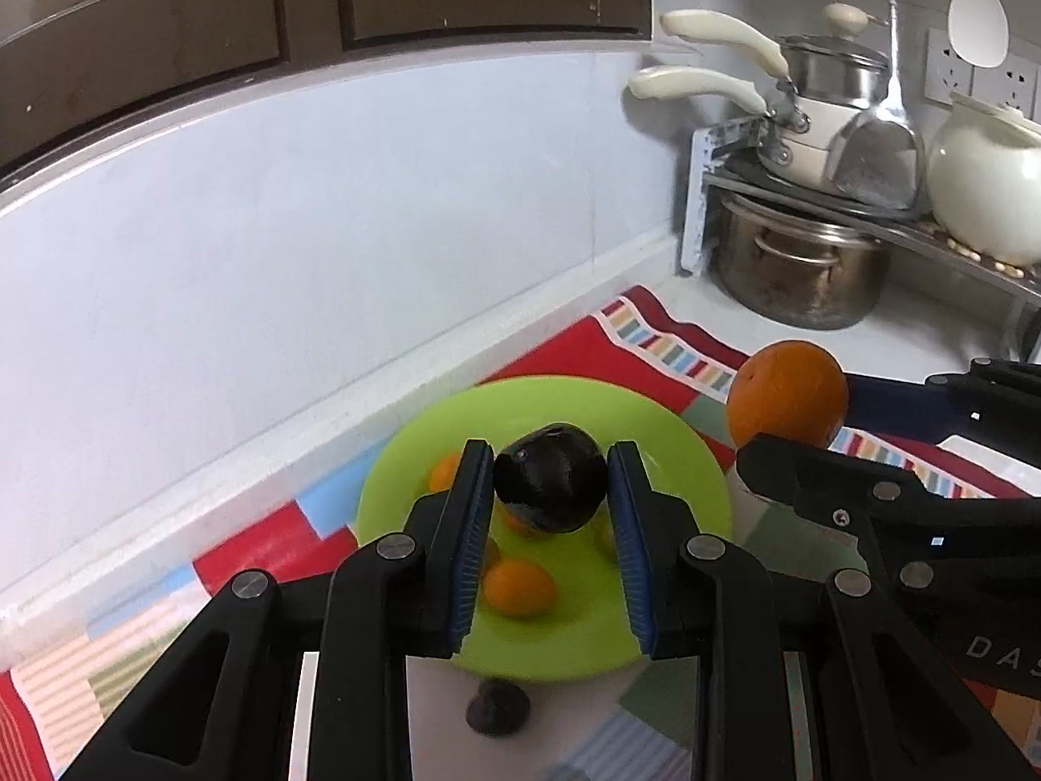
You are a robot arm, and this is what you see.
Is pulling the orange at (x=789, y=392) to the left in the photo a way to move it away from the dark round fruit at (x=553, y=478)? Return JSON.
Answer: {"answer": "no"}
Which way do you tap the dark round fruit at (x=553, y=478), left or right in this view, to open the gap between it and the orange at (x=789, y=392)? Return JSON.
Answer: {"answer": "left"}
